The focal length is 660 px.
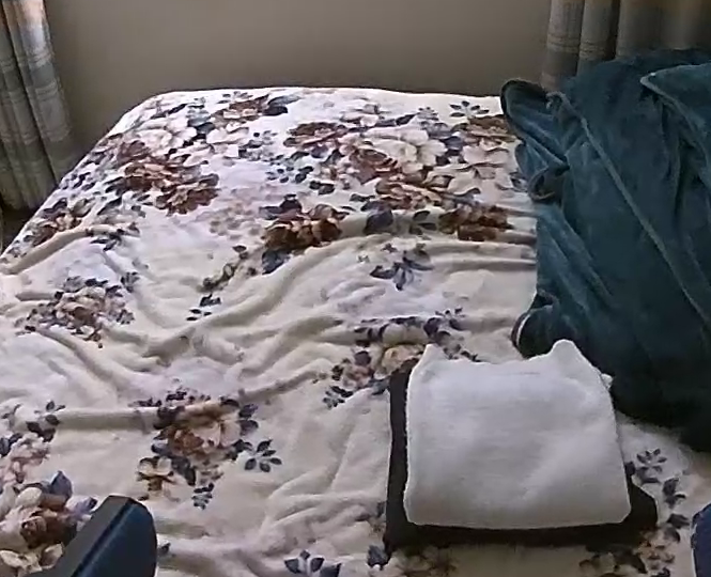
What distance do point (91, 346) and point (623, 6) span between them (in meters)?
1.358

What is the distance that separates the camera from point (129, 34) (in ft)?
5.933

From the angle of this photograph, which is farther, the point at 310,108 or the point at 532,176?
the point at 310,108

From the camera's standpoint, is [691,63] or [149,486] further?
[691,63]

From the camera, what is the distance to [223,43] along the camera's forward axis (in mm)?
1784

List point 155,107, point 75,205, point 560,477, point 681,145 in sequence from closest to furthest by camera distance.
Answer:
point 560,477, point 681,145, point 75,205, point 155,107

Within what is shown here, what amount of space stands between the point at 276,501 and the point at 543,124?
2.928 feet

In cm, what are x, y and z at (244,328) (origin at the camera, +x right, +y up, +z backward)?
(-16.6, -5.9, -97.0)

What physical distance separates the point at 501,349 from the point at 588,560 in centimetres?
33.5

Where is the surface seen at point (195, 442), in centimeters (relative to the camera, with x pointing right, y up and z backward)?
(-21.0, -19.8, -81.7)

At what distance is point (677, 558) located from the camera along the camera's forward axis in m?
0.645

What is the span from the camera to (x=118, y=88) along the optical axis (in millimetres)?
1938

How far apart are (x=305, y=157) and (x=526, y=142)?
44.8 cm

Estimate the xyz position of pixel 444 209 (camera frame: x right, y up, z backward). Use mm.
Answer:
(157, 140, -1155)

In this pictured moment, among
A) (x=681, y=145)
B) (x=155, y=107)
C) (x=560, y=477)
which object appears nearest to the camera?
(x=560, y=477)

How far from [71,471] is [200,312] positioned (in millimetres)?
326

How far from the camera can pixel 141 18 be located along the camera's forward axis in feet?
5.802

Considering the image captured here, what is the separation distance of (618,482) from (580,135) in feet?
2.315

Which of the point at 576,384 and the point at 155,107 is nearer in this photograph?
the point at 576,384

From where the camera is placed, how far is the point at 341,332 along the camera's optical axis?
954mm

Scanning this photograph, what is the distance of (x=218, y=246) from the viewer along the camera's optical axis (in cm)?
112.2

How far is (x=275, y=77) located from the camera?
182.9cm

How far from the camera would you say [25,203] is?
208.2 cm
